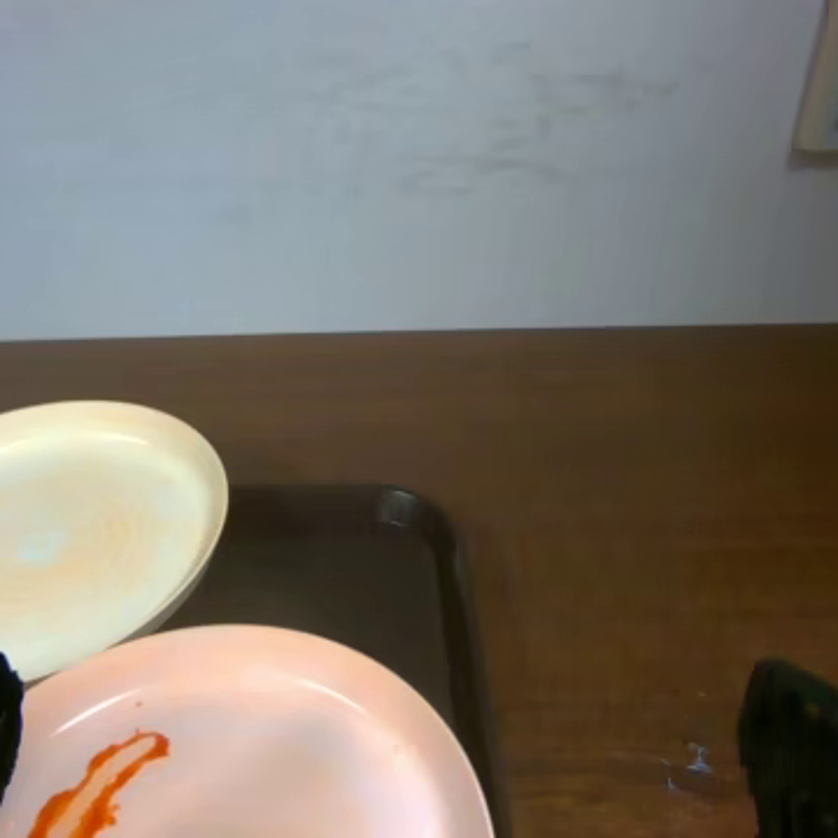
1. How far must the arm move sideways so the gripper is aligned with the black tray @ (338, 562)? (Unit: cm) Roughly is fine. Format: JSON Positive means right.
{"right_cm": -2}
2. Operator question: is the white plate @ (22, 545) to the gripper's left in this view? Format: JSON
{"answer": true}
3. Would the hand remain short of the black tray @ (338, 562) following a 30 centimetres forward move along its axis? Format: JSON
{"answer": false}
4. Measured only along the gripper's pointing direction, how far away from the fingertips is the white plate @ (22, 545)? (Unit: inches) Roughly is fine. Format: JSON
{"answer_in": 9}
